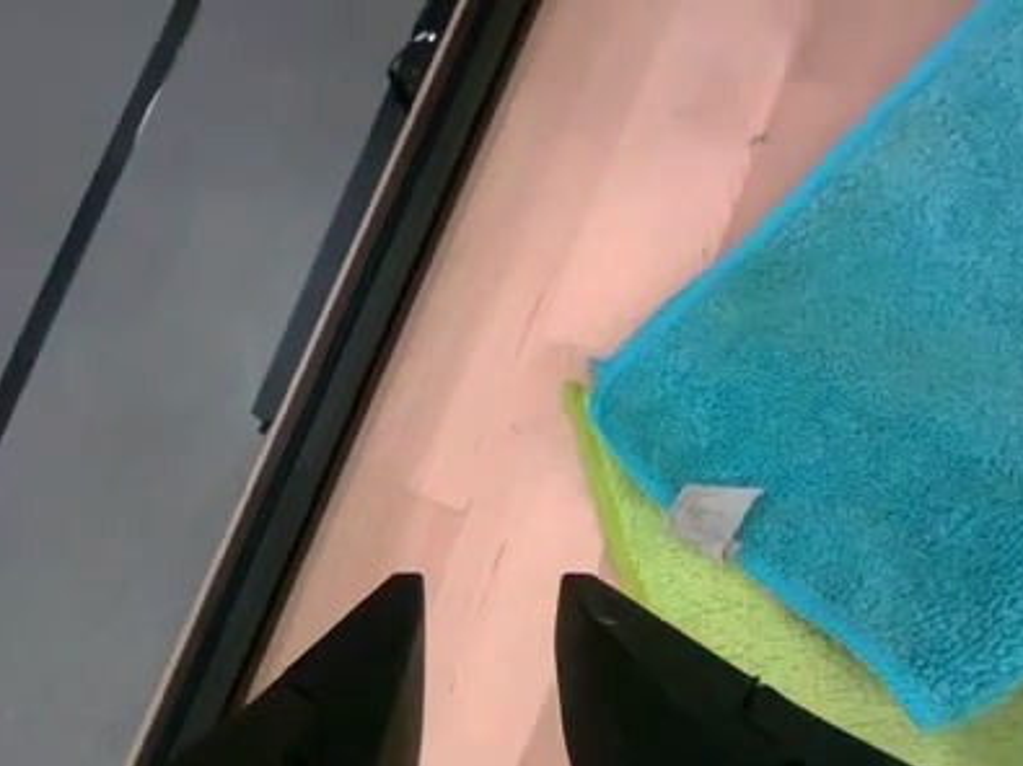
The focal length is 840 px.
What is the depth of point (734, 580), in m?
0.25
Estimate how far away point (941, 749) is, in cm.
21.5
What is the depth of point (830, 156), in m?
0.27
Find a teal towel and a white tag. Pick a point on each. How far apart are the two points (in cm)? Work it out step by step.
Teal towel: at (944, 363), depth: about 23.3 cm
White tag: at (713, 505), depth: about 24.2 cm
Offset in the image plane: about 7.3 cm
Depth offset = 24.2 - 23.3 = 0.9 cm
Straight-line distance = sqrt(offset in the image plane^2 + depth offset^2) = sqrt(7.3^2 + 0.9^2) = 7.4 cm
